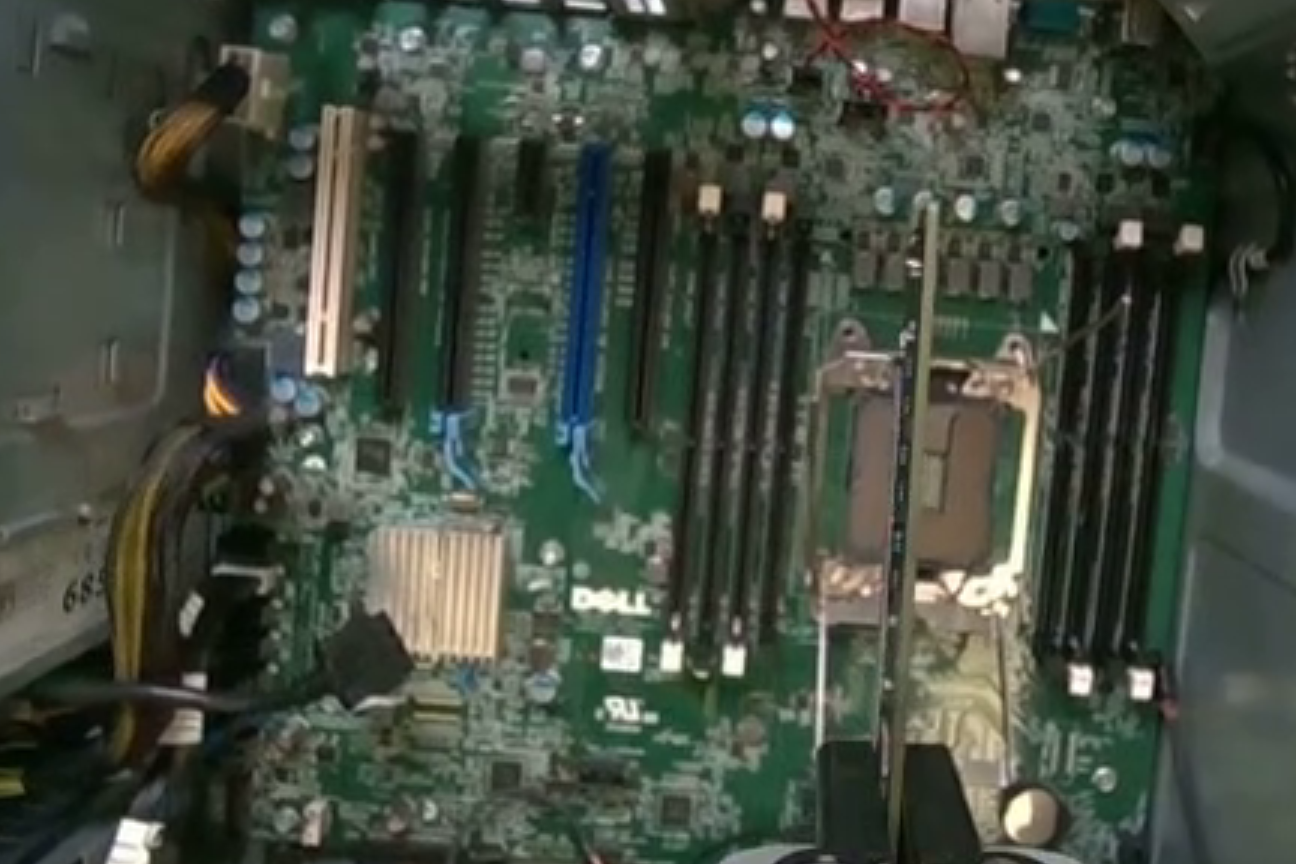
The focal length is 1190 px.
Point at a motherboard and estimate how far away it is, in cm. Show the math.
Position in the image: (682, 352)
Endpoints: (708, 854), (719, 23)
Span in the image = sqrt((719 - 708)^2 + (854 - 23)^2) = 831 px
Actual span ≈ 28.2 cm
Depth = focal length * actual span / span in the image = 1190 * 28.2 / 831 = 40.4 cm
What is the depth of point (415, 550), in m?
0.39
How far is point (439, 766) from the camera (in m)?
0.40
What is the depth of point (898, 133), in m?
0.39
